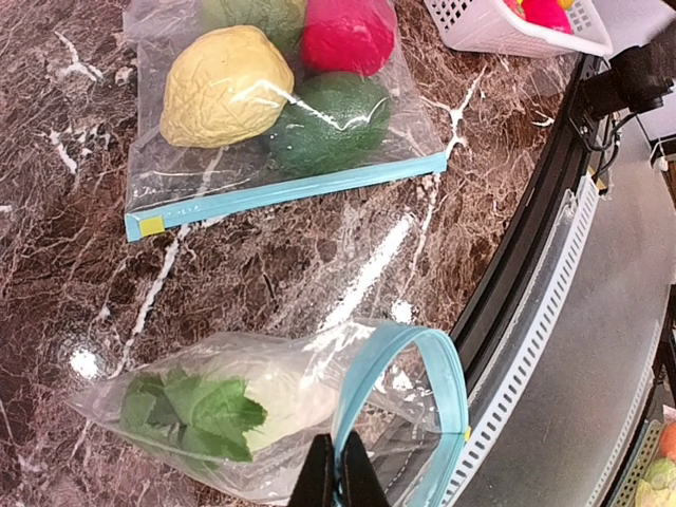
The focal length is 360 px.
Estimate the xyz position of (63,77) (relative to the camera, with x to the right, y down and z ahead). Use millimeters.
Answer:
(-195, -130, 195)

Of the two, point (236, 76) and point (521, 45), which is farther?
point (521, 45)

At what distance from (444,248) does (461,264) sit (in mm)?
23

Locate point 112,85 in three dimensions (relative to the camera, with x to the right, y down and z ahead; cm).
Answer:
(-15.6, -12.2, 20.9)

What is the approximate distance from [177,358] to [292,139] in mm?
154

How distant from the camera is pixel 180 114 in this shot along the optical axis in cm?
18.0

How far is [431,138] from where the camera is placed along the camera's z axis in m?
0.301

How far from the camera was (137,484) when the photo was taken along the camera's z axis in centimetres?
19.4

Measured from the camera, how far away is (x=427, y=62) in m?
0.311

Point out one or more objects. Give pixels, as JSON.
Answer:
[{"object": "small zip-top bag", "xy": [244, 407]}]

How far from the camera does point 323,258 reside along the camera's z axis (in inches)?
10.11

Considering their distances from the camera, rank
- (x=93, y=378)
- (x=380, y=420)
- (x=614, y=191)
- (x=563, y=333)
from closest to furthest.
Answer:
(x=93, y=378) < (x=380, y=420) < (x=563, y=333) < (x=614, y=191)

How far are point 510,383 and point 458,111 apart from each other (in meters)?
0.274

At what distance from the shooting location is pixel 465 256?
0.304 m

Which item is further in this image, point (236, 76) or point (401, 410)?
point (401, 410)

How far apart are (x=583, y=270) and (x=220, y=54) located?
448 mm

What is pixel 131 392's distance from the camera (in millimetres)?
197

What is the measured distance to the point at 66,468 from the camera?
0.176 m
